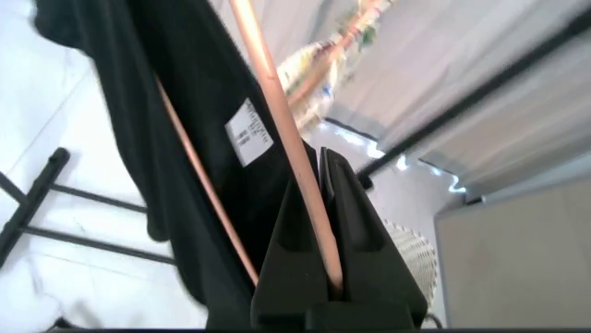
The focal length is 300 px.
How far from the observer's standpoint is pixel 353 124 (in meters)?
1.54

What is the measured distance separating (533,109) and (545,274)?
0.67 meters

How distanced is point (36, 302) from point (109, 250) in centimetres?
21.4

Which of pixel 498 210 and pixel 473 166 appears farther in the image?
pixel 473 166

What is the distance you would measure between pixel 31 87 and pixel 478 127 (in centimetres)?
186.3

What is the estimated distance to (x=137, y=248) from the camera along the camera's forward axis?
98.9 centimetres

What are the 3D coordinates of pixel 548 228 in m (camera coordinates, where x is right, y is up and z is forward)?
(0.955, -0.229, 1.106)

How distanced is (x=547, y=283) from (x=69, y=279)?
1585mm

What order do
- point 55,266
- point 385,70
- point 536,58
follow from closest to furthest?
point 536,58 → point 55,266 → point 385,70

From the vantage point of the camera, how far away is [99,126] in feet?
3.64

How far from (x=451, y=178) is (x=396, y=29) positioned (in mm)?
1008

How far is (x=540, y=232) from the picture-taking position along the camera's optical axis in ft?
3.69

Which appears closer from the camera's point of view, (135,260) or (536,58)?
(536,58)

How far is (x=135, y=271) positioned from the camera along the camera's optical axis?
961 mm

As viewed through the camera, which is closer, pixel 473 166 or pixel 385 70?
pixel 385 70

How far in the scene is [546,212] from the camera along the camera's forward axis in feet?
3.69

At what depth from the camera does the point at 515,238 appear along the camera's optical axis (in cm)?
118.9

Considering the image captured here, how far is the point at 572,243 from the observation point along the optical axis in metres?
1.03

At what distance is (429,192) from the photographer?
5.302 ft

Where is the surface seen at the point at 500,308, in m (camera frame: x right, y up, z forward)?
(0.809, -0.547, 1.150)

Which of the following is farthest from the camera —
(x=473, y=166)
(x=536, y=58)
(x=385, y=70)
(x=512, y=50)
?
(x=473, y=166)

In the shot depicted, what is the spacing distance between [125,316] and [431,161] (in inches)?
62.29

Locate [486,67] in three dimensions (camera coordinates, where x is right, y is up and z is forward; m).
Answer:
(0.723, 0.376, 1.107)
